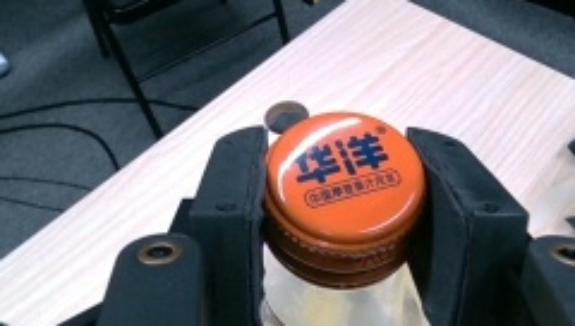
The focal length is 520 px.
From the camera, how far is point (422, 32)? Tell me briefly.
Its depth is about 63.5 centimeters.

how far away is the orange cap at pixel (341, 183) from the camera in this shot
Tell me briefly.
It's roughly 9.0 centimeters from the lens.

Which is farther from the spot the photo was taken from, point (85, 94) or point (300, 305)? Tell me briefly.
Point (85, 94) is further.

distance camera point (245, 168)
Tell me briefly.
Roughly 8.9 centimeters from the viewpoint.

